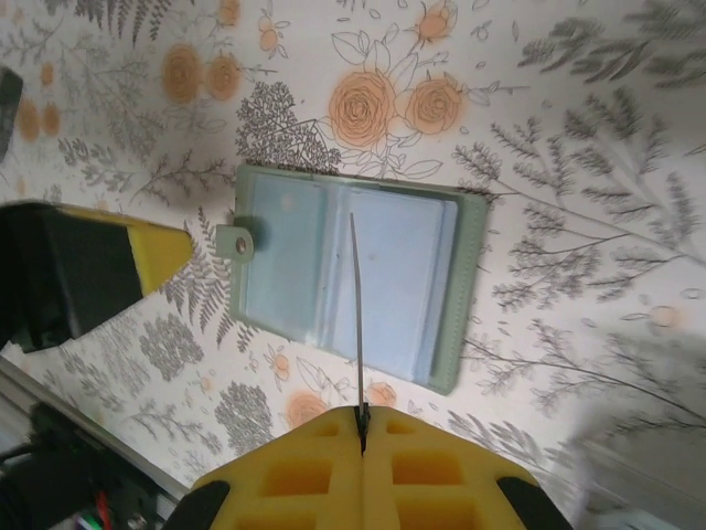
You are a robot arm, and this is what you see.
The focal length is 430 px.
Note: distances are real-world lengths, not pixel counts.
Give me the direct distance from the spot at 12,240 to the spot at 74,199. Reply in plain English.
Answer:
Straight-line distance, the spot at 12,240 to the spot at 74,199: 23.1 centimeters.
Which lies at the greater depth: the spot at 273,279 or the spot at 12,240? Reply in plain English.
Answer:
Between the spot at 273,279 and the spot at 12,240, the greater distance from the camera belongs to the spot at 273,279.
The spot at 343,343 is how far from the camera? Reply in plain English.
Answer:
Relative to the camera, the spot at 343,343 sits at a depth of 24.9 centimeters.
